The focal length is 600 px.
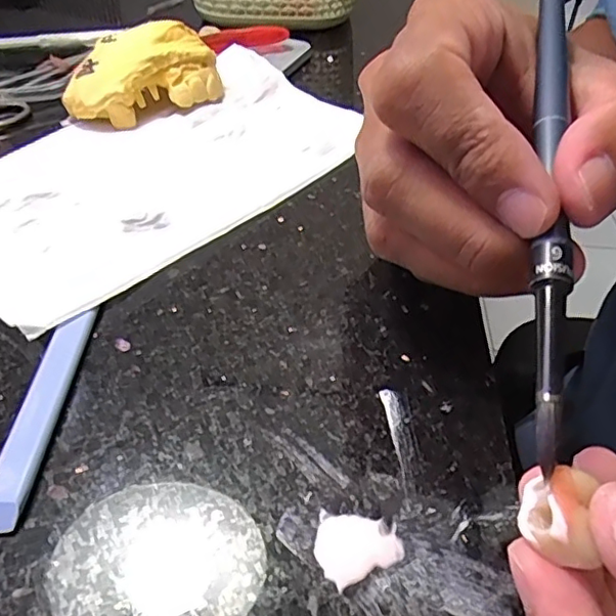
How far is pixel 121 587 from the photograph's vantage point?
0.398 ft

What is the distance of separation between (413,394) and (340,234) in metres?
0.077

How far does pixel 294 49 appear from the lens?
34.2cm

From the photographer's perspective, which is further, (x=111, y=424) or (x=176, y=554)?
(x=111, y=424)

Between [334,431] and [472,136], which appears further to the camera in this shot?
[334,431]

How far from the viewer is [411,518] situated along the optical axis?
13.4cm

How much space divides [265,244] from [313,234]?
1.8 cm

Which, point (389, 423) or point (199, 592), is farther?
point (389, 423)

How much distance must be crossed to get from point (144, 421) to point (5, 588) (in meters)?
0.047

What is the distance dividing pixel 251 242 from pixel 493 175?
0.102 meters

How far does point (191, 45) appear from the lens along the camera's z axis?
10.30 inches

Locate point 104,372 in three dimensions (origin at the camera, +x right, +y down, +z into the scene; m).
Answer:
(-0.056, 0.018, 0.164)

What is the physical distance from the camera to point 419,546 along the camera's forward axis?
13.0cm

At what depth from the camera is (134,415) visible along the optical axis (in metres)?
0.153

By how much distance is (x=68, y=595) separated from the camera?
0.393 feet

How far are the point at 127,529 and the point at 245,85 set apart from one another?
0.224 metres

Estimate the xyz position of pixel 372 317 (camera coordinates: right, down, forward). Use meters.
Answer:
(0.020, 0.003, 0.184)

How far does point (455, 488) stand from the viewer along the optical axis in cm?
14.0

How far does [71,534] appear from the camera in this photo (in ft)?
0.424

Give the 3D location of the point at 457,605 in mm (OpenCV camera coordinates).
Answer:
(30, 60, 120)

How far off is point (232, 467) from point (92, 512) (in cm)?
3.3
